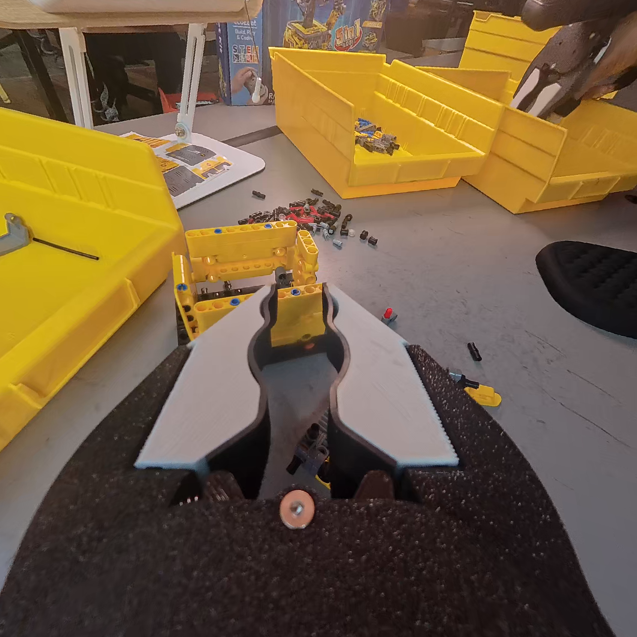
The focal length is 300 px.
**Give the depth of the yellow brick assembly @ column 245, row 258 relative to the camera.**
205 millimeters or so.

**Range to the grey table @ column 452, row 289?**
It's about 296 millimeters away.

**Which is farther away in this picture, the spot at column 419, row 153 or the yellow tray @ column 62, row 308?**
The spot at column 419, row 153.

